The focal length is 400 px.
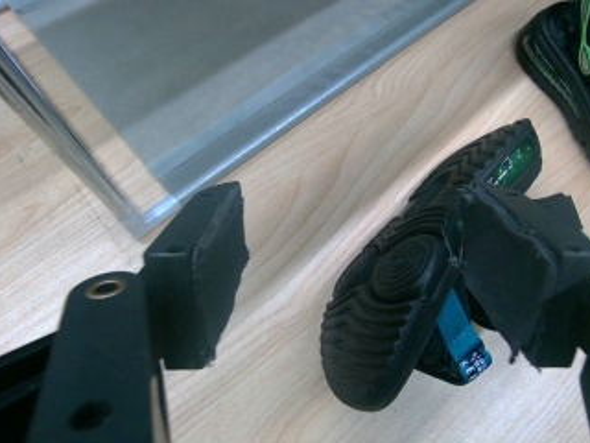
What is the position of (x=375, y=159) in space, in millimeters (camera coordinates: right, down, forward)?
(58, -45, 286)

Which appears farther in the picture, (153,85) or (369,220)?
(153,85)

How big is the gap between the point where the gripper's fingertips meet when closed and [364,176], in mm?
179

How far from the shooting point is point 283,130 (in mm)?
296

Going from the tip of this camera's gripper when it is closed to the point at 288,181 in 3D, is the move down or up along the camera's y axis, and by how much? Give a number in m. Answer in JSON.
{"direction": "up", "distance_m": 0.023}

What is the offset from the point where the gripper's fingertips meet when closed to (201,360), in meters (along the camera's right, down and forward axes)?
(-0.033, 0.033, -0.023)

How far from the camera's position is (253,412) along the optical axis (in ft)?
0.72

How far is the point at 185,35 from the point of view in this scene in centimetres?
34.2

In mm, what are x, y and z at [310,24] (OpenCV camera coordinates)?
(14, -170, 345)

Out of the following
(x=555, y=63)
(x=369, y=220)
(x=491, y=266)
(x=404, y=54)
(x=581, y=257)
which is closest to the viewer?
(x=581, y=257)

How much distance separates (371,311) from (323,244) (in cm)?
9.4

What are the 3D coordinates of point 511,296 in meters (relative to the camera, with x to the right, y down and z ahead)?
(0.047, 0.016, 0.082)

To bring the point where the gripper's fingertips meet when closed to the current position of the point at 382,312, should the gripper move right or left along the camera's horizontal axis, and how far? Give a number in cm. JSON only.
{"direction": "right", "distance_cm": 2.3}

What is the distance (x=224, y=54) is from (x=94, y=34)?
0.362ft

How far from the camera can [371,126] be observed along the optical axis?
298 millimetres

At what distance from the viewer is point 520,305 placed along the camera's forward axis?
3.10 inches

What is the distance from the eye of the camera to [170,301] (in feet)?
0.26

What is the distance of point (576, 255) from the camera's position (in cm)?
6.7

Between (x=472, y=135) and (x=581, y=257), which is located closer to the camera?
(x=581, y=257)

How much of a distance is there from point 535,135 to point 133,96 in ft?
0.93

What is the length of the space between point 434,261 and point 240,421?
0.454ft

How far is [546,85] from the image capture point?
0.983ft

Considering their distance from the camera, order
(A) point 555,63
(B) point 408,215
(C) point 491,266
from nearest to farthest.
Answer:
1. (C) point 491,266
2. (B) point 408,215
3. (A) point 555,63

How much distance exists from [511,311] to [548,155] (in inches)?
9.94

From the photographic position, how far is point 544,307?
0.235 feet

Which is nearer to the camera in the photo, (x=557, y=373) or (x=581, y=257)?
(x=581, y=257)

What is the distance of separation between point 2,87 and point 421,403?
23.9 cm
